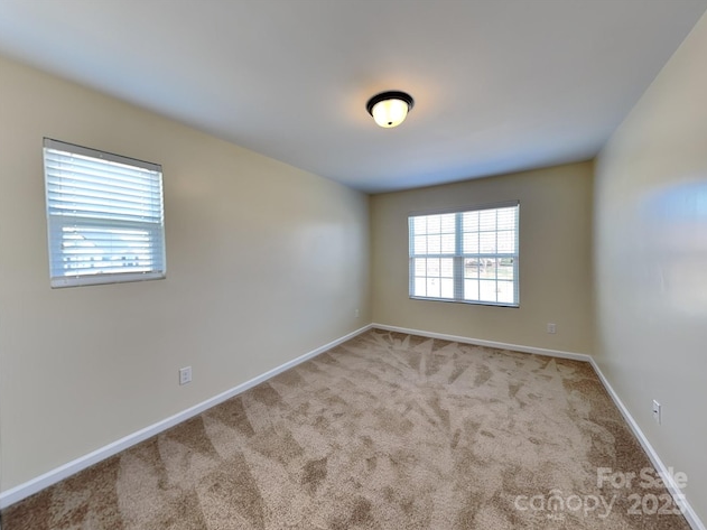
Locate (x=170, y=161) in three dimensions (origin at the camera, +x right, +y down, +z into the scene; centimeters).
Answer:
(-137, -78, 239)

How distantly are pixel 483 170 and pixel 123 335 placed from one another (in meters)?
3.78

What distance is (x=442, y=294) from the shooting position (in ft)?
14.6

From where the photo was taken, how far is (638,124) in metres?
2.19

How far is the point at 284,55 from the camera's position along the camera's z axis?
171 cm

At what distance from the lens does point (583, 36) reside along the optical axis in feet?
5.23

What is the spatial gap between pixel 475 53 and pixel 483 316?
3155mm

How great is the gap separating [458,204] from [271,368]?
3058 mm

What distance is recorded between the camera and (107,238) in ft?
6.80

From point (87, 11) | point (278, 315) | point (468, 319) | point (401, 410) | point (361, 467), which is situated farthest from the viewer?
point (468, 319)

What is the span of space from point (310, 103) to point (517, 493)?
269 cm

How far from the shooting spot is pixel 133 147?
2.18m

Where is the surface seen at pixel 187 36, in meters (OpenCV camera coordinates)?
(-0.83, -1.14, 1.58)

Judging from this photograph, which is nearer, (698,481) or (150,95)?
(698,481)

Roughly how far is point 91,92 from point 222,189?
1010mm

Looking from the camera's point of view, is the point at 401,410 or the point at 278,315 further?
the point at 278,315

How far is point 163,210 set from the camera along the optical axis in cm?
234

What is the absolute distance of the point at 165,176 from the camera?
2.36 meters

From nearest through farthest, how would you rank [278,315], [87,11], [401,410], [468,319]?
[87,11]
[401,410]
[278,315]
[468,319]

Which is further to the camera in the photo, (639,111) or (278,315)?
(278,315)

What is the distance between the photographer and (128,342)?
2.17 m

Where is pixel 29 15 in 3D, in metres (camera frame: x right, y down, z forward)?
(-1.49, -1.15, 1.46)

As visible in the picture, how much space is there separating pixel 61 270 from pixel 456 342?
4.03m
